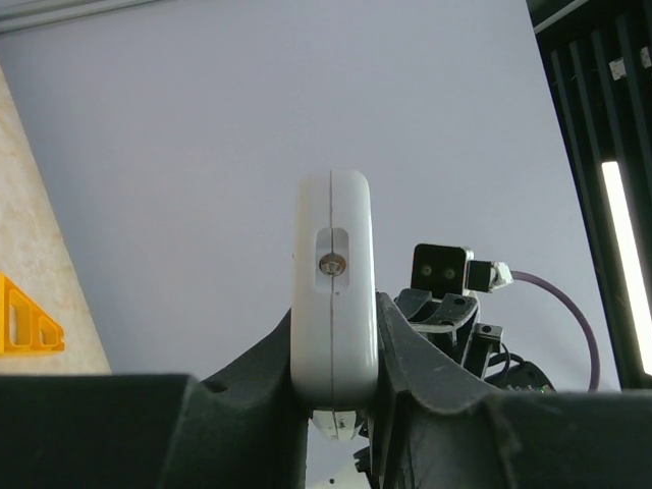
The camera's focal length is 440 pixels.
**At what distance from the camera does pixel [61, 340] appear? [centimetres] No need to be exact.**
59

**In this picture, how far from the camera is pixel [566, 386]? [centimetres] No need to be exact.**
90

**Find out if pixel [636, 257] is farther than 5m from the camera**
No.

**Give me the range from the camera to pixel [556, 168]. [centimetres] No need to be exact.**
87

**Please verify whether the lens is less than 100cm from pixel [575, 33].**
No.

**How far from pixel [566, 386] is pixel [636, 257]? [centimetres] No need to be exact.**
168

